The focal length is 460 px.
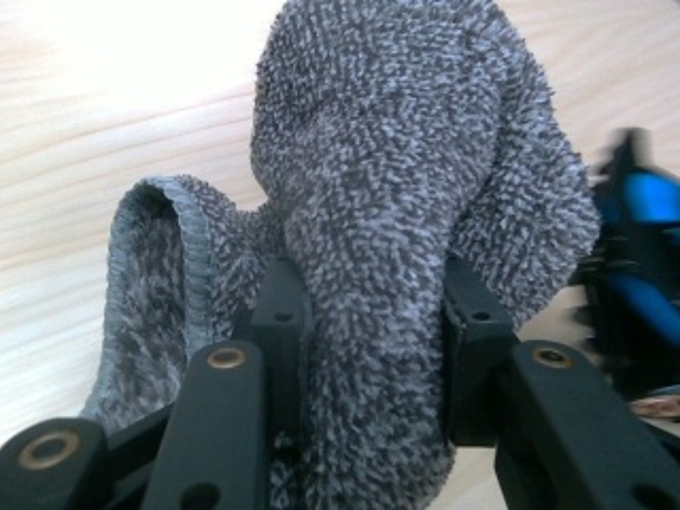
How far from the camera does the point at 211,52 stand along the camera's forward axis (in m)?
0.214

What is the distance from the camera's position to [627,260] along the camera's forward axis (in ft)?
0.402

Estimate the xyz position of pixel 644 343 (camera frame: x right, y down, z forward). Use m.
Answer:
(0.081, 0.023, 0.125)

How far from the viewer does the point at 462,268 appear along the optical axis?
0.287ft

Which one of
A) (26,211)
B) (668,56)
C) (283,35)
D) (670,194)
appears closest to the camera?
(283,35)

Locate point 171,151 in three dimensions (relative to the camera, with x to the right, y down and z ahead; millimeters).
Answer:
(-68, -42, 183)

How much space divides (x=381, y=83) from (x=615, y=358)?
0.106m

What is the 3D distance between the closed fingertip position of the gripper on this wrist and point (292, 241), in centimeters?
3.3

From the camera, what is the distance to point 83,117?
177 millimetres

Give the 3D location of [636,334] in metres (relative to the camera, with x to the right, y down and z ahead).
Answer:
(0.080, 0.022, 0.127)

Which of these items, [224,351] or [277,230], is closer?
[224,351]

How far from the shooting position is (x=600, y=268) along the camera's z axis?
0.442 feet

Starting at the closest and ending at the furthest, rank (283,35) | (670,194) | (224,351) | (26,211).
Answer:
(224,351) → (283,35) → (670,194) → (26,211)

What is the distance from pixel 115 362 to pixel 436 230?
0.079m

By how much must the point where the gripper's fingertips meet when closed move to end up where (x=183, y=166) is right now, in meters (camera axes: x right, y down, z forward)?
(-0.067, -0.043, 0.068)

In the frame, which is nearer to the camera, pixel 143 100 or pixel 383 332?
pixel 383 332

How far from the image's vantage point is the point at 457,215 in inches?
3.48

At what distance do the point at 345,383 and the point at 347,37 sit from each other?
0.207 ft

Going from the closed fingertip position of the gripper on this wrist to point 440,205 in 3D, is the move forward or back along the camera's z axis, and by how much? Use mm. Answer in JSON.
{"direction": "back", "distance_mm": 32}

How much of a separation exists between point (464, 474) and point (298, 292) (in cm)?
11.9

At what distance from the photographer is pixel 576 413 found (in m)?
0.058

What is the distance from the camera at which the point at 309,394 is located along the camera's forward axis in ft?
0.246

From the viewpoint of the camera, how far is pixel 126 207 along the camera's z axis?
105mm

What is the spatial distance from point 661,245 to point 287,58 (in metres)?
0.105

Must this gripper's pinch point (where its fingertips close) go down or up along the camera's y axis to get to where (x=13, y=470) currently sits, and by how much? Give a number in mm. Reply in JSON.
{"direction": "down", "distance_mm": 16}

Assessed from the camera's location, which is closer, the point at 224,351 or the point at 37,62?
the point at 224,351
